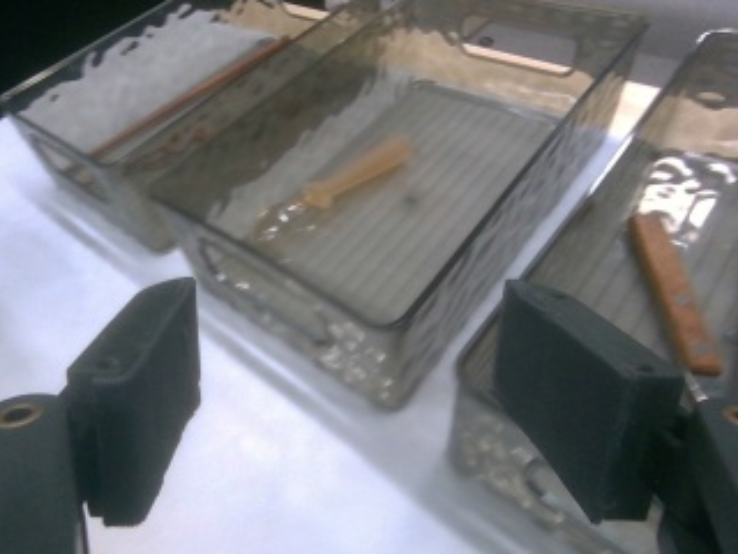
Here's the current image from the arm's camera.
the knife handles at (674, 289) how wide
1.9 cm
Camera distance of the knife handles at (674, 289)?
24.3 cm
